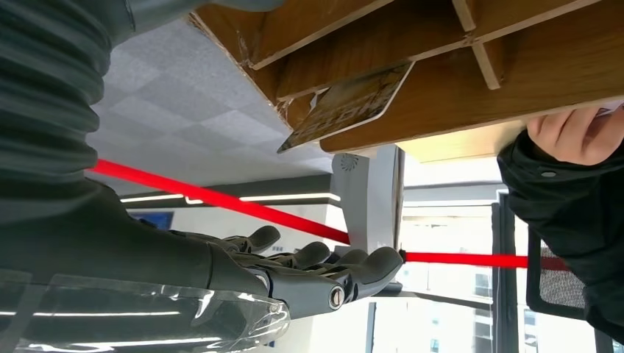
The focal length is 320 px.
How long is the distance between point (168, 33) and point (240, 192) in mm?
2649

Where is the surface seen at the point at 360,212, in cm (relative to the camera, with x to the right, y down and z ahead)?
(19.1, 12.2, 122.4)

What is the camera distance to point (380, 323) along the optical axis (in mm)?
3667

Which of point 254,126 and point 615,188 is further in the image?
point 254,126

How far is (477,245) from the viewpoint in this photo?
3.464 meters

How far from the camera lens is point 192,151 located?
297.7cm

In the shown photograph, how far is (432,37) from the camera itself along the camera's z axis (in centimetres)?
11.9

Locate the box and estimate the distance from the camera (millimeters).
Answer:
(441, 81), 143 millimeters

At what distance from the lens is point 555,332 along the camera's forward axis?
2.670 m

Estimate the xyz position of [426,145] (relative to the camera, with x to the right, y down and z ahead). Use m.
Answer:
(0.185, -0.056, 0.510)

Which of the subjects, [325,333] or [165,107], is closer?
[165,107]

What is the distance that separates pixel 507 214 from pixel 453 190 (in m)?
0.585

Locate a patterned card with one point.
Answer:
[346, 105]

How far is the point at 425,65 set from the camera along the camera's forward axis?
0.495 feet

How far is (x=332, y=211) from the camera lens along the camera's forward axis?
312.9 centimetres

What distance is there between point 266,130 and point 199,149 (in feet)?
2.964

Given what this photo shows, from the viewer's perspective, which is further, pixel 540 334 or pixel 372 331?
pixel 372 331

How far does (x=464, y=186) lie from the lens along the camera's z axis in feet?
10.196

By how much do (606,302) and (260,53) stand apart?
0.703m
